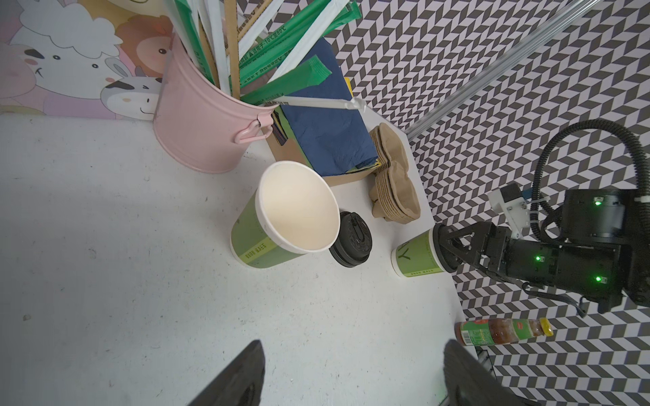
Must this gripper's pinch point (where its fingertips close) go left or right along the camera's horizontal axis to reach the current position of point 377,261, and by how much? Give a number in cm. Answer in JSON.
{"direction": "right", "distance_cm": 6.6}

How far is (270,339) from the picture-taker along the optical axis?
0.26 metres

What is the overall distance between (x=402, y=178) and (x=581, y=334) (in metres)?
0.54

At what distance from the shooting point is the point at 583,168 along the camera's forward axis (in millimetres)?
546

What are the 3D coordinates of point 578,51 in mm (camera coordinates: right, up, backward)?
(583, 396, -571)

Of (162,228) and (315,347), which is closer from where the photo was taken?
(162,228)

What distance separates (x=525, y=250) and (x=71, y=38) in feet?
1.60

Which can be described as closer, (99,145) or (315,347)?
(99,145)

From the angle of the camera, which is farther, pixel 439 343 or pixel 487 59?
pixel 487 59

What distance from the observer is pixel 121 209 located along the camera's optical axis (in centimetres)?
21.1

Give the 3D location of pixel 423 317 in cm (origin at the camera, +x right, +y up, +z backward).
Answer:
(17.4, -20.6, -50.6)

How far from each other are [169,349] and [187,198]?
141 mm

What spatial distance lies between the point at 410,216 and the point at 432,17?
1.418 feet

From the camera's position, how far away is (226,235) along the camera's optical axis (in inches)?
10.65

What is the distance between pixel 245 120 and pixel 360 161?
206mm

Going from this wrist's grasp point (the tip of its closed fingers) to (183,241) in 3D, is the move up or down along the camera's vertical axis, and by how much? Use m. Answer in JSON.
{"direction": "up", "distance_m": 0.027}

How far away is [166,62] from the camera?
19.8 cm

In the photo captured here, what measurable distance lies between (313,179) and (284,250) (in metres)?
0.08

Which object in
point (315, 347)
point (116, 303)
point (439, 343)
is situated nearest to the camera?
point (116, 303)

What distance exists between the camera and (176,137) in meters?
0.24

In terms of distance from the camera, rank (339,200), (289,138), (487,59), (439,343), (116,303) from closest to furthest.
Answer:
(116,303)
(289,138)
(339,200)
(439,343)
(487,59)

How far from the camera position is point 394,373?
0.38 metres

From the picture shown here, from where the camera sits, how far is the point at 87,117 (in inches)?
8.39

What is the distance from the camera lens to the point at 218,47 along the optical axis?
17.8 cm

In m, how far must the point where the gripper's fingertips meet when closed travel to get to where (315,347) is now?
0.24

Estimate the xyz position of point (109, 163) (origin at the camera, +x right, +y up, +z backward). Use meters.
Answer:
(-0.225, 0.048, -0.217)

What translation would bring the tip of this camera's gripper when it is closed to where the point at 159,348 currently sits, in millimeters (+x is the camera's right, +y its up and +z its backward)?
(-161, -55, -101)
